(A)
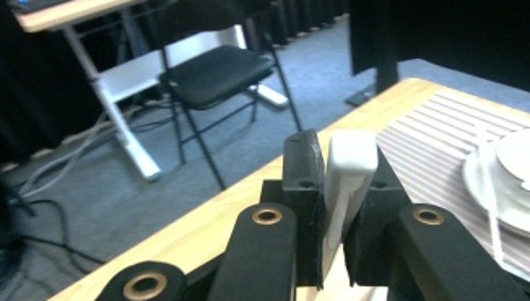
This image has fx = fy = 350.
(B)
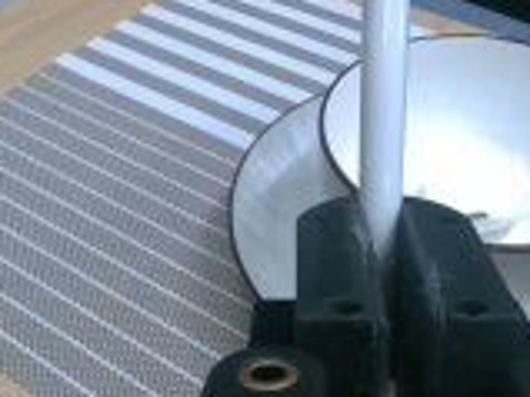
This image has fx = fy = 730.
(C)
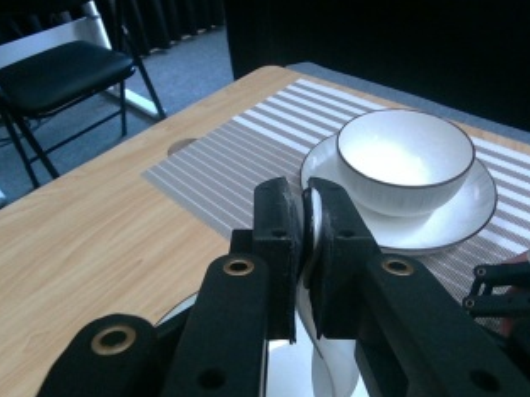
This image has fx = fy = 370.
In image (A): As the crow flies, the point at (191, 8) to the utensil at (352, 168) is 109 centimetres.
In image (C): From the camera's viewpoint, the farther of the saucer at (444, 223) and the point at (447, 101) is the point at (447, 101).
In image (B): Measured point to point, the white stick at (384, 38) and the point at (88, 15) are 39 centimetres apart.
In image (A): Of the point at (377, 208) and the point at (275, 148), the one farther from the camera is the point at (275, 148).
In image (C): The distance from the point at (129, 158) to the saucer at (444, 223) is 37 centimetres.
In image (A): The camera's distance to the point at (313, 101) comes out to 186 centimetres.
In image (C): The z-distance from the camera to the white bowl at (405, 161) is 36 centimetres.
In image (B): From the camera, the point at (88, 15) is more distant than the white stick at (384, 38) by 36 centimetres.
